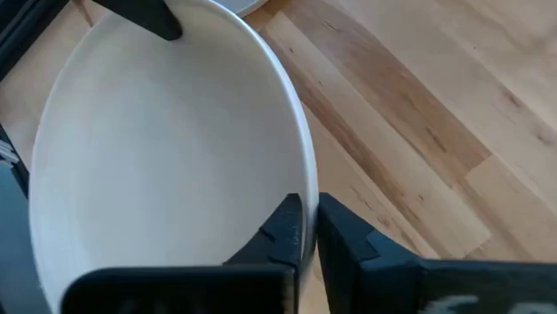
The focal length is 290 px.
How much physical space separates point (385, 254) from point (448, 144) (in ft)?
0.718

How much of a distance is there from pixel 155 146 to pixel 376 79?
7.77 inches

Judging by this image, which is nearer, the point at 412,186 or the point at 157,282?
the point at 157,282

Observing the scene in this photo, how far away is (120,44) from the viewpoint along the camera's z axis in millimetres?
151

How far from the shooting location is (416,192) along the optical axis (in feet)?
0.808

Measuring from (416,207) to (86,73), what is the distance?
0.839ft

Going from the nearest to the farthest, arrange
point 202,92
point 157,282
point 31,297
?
point 157,282, point 202,92, point 31,297

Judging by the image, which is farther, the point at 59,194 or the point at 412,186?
the point at 412,186

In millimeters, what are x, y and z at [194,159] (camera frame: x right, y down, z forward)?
(-42, 1, 145)

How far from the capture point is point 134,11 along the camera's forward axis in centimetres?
13.0

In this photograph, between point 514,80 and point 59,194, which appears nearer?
point 59,194

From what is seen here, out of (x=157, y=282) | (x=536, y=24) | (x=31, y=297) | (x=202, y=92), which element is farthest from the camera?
(x=31, y=297)

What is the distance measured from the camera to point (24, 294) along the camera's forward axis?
355 mm

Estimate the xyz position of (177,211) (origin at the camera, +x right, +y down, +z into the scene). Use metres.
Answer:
(-0.052, 0.028, 0.148)

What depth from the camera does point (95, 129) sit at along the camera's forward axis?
16.2 centimetres

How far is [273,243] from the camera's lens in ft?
0.221

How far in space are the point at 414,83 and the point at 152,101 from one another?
21.4 cm

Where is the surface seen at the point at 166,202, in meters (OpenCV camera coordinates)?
(-0.058, 0.024, 0.151)

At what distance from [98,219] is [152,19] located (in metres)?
0.111

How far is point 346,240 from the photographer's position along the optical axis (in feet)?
0.226

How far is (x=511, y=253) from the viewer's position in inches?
8.87

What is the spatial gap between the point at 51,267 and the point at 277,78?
155 mm

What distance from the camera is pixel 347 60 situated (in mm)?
268
